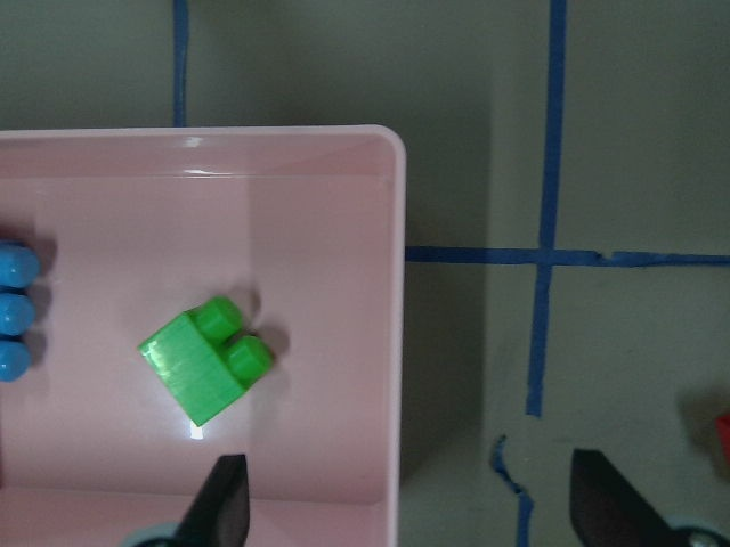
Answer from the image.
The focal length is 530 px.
To be level with the green block located at (207, 370), the gripper must still advance 16 cm.
I need to move sideways to line up with the green block located at (207, 370), and the move is 11 cm to the left.
